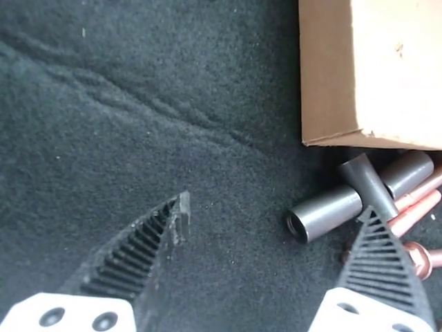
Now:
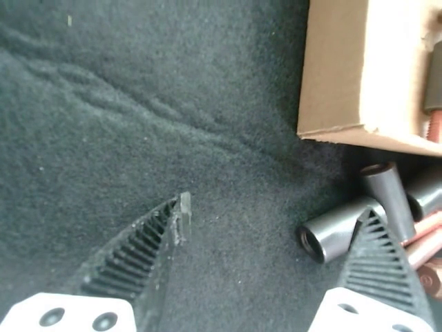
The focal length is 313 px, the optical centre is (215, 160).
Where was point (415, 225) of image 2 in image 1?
[387, 208]
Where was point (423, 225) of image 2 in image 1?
[395, 208]
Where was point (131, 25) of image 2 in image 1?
[136, 37]
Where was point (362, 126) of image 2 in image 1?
moved
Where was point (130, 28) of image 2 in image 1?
[135, 39]
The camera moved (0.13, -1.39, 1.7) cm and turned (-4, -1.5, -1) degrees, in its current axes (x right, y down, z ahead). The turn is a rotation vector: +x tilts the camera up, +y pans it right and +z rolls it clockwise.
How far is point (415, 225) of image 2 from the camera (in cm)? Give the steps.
Match in image 1: (387, 208)
Lens distortion: small
Corrected for the turn = (387, 208) rotated by (4, 1.5, 1) degrees = (396, 189)
Disparity in y = 189 - 225 = -36 px
Pixels from centre = 189 - 160 = 29 px
Depth = (focal length × move down - pixels from centre × move ahead) / disparity = (313 × (-1.39) - 29 × 1.7) / (-36) = (-435.07 - 49.3) / (-36) = -484.37 / (-36) = 13.5 cm
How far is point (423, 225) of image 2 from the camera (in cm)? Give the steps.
Match in image 1: (395, 208)
Lens distortion: small
Corrected for the turn = (395, 208) rotated by (4, 1.5, 1) degrees = (404, 190)
Disparity in y = 190 - 225 = -35 px
Pixels from centre = 190 - 160 = 30 px
Depth = (focal length × move down - pixels from centre × move ahead) / disparity = (313 × (-1.39) - 30 × 1.7) / (-35) = (-435.07 - 51) / (-35) = -486.07 / (-35) = 13.9 cm
